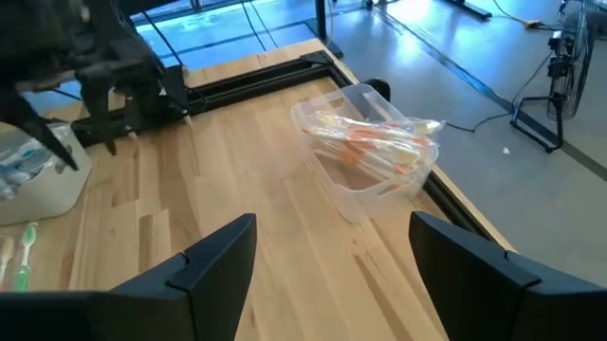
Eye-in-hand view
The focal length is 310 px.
Distance of the point at (275, 13) from the lens, in metres?
3.064 m
Tell which is farther away: the point at (224, 242) or the point at (380, 166).
the point at (380, 166)
The point at (275, 13) from the point at (115, 220), distance, in metres?
3.081 m
Estimate the distance between the camera and the point at (591, 96). Use metres.
1.835 m
What distance is the point at (115, 220) from the camera at, in metres?
0.460 m
distance from camera to the point at (404, 68), in metres?
2.231 m
Depth of the point at (262, 254) from the viewer, in metres?
0.402 m
How distant is the point at (404, 68) from the point at (380, 166), in metres?
2.081 m
